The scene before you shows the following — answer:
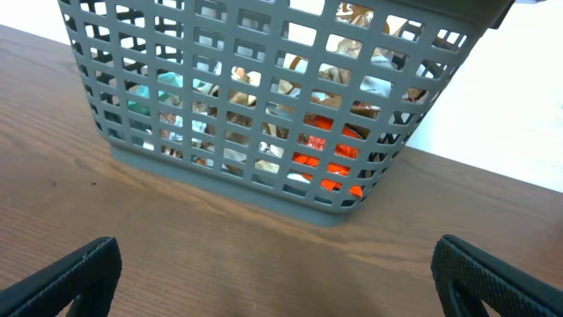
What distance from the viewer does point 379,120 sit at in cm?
24.7

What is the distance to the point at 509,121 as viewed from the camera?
0.549 meters

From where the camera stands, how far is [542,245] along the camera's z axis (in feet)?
1.393

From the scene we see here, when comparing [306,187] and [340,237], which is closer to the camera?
[306,187]

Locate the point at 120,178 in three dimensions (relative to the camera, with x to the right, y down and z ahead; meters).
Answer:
(-0.193, 0.026, 0.347)

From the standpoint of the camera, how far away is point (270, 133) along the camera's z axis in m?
0.283

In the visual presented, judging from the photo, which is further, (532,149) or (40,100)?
(532,149)

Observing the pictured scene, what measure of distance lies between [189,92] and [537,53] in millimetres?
585

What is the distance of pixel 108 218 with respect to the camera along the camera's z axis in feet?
0.968

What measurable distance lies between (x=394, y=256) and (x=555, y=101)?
1.510 feet

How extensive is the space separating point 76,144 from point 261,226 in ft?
0.894

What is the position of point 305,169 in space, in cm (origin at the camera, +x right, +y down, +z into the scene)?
(2.8, 1.3, 29.4)

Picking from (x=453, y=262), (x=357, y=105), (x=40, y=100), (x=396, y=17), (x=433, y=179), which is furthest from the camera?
(x=433, y=179)

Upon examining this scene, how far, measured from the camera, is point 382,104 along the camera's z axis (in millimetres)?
239

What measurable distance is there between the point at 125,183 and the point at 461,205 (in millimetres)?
503

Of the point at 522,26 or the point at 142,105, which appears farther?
the point at 522,26

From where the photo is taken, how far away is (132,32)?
24.8 cm

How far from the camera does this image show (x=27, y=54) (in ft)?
1.865

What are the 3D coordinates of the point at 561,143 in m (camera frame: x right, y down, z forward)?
(0.545, -0.025, 0.546)

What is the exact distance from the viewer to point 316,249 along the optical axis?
0.323 m

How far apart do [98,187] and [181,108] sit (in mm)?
144

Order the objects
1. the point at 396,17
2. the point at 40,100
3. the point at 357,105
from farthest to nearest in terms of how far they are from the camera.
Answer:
the point at 40,100, the point at 357,105, the point at 396,17

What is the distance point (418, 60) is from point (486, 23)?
0.155 ft
